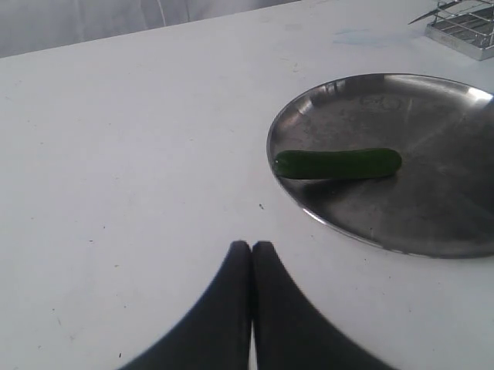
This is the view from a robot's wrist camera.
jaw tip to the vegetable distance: 0.214 m
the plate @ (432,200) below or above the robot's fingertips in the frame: Above
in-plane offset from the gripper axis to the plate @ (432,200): Right by 0.146 m and down by 0.058 m
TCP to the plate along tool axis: 0.173 m
